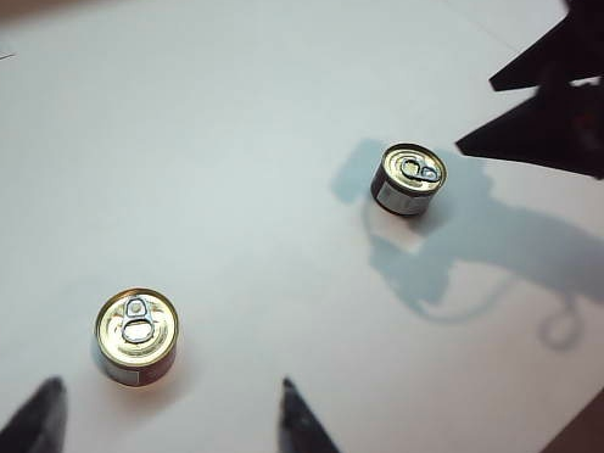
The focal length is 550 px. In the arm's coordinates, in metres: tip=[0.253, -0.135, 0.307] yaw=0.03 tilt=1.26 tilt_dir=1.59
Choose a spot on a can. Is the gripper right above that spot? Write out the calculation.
Can: at (138, 337)
Where the gripper would land: below the image
Gap right in the image ~ -0.036 m
Gap up in the image ~ 0.129 m
Image right, in the arm's axes = (cos(yaw), sin(yaw)) = (cos(0.03), sin(0.03)) = (1.000, 0.030)
Image up, in the arm's axes = (-sin(yaw), cos(yaw)) = (-0.030, 1.000)
Move = gap right * image right + gap up * image up = -0.036 * (1.000, 0.030) + 0.129 * (-0.030, 1.000) = (-0.040, 0.128) m
New position = tip + move = (0.253, -0.135) + (-0.040, 0.128) = (0.213, -0.007) m
Distance to move = sqrt((-0.040)**2 + 0.128**2) = 0.134 m
Lined up (within 0.02 m)? 0.134 >= 0.02, so no
